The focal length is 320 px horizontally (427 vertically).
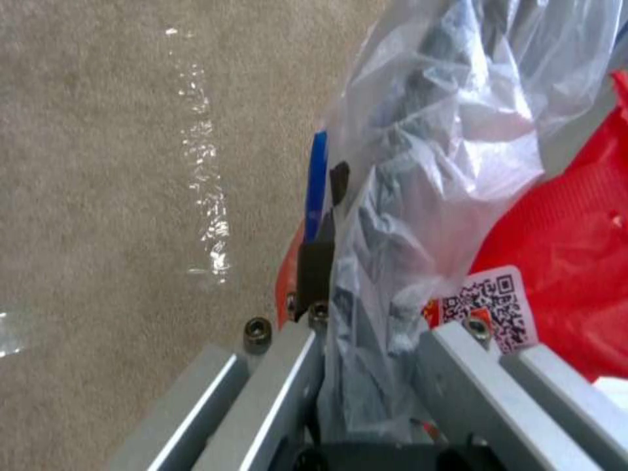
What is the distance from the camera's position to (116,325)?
338mm

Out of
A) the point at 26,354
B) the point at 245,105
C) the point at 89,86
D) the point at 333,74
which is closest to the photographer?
the point at 26,354

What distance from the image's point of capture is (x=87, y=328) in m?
0.327

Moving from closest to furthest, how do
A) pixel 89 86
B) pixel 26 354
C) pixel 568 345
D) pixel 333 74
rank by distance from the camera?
pixel 568 345
pixel 26 354
pixel 89 86
pixel 333 74

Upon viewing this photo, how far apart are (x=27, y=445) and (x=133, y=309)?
0.398 ft

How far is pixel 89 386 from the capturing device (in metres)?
0.318

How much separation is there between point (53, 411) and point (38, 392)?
0.063ft

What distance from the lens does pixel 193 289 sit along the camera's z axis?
377mm

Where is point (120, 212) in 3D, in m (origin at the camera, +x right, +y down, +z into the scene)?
(-0.219, -0.019, 0.360)

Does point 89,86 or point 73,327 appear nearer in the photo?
point 73,327

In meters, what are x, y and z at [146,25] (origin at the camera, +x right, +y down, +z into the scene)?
(-0.217, -0.206, 0.414)

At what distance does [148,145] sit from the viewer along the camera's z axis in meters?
0.386

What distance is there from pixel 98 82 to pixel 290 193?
25.4 cm

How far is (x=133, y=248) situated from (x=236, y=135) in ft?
0.555

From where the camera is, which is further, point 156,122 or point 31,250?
point 156,122

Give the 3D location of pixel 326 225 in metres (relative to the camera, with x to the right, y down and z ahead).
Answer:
(0.006, -0.003, 0.139)

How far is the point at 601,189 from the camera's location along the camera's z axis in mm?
120

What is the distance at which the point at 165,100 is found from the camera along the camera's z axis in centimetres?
40.6

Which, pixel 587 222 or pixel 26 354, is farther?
pixel 26 354

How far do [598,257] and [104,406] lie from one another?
396mm

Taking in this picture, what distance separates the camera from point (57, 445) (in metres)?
0.300

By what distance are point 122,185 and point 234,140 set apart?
0.142 metres

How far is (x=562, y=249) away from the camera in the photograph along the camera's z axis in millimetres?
122
